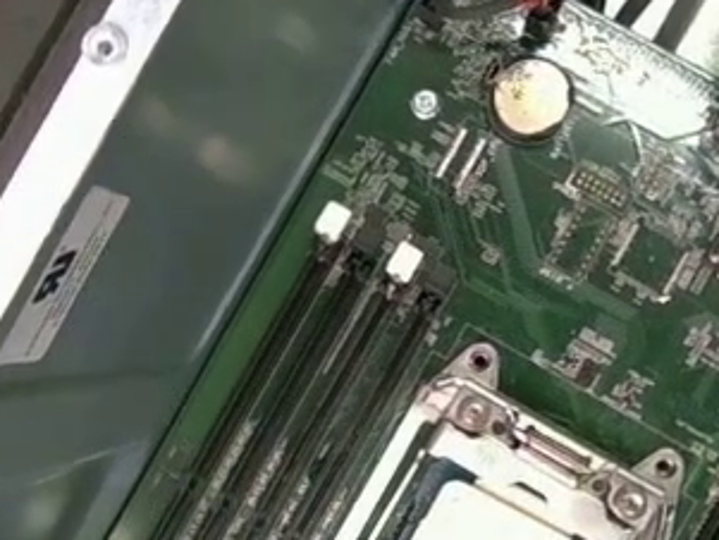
depth from camera for the spot at pixel <10, 455>
Measure in cm.
16.5 centimetres

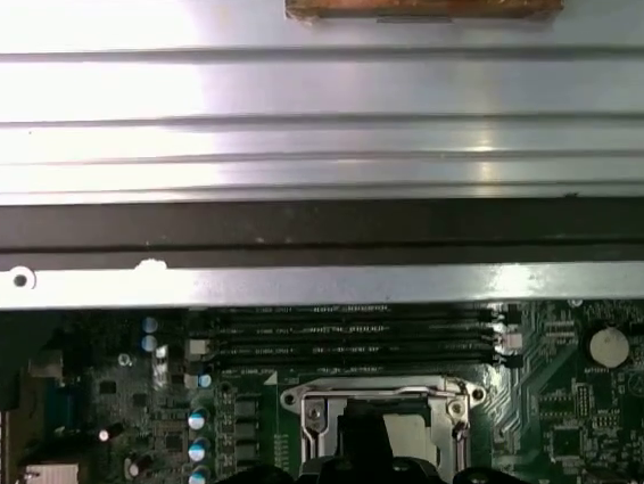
depth from camera for the spot at pixel <519, 85>
Measure in cm.
25.9 centimetres

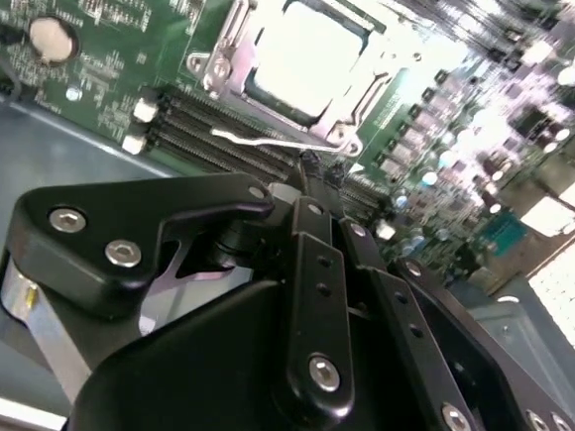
depth from camera for the spot at pixel <108, 192>
Measure in cm.
8.4 centimetres

